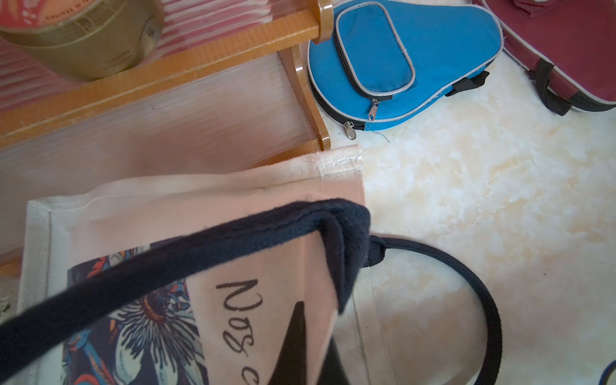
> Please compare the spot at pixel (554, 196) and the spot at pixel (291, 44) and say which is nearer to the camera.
spot at pixel (291, 44)
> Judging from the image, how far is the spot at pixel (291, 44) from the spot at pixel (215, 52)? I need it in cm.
5.7
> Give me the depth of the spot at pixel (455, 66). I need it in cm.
29.4
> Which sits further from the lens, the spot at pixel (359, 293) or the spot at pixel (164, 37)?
spot at pixel (359, 293)
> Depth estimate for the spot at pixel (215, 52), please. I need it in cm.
15.7
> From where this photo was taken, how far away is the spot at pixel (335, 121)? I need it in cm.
31.2
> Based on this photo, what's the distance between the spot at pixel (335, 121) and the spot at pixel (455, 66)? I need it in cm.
17.6
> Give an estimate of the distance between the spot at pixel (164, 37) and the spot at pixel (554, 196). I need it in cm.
48.5
